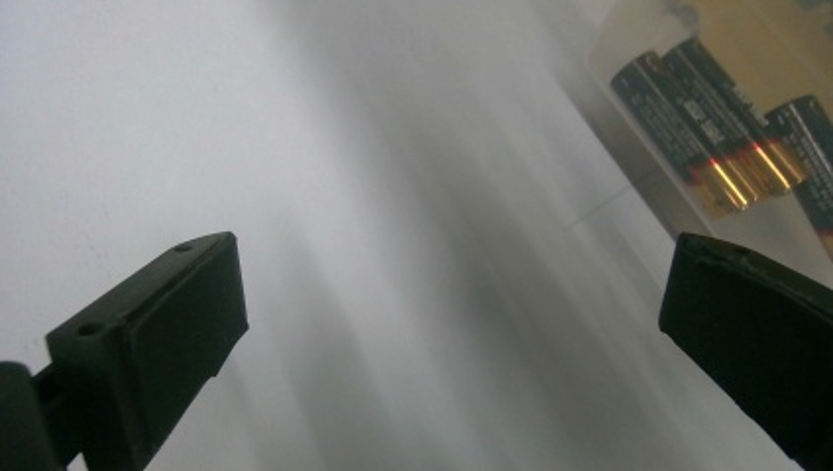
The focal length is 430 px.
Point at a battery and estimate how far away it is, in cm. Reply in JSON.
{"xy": [771, 161], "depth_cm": 11.0}
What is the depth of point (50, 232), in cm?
12.1
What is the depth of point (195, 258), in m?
0.076
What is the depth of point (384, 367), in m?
0.121
